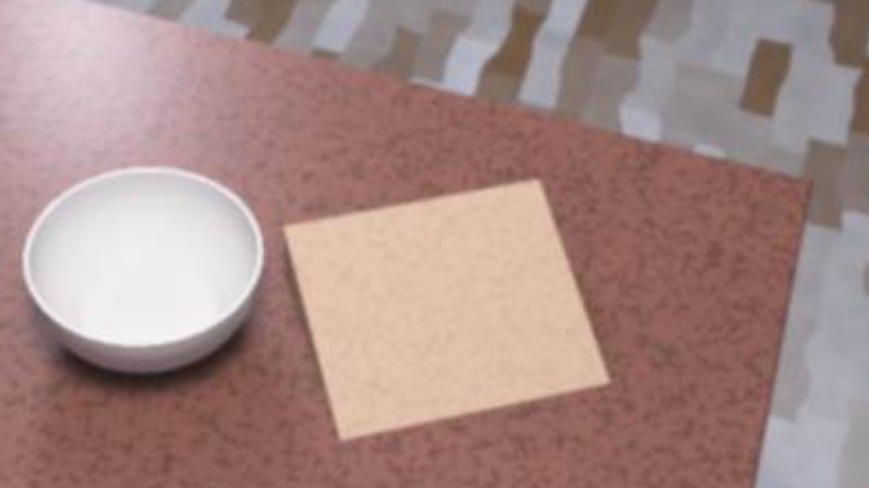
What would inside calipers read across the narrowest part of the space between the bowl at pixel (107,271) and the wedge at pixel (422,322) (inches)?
0.6 in
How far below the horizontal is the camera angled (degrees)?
47°
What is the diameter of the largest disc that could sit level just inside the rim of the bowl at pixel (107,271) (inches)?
4.1 in
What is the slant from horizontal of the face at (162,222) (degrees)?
56°
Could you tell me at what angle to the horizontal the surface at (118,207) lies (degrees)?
70°
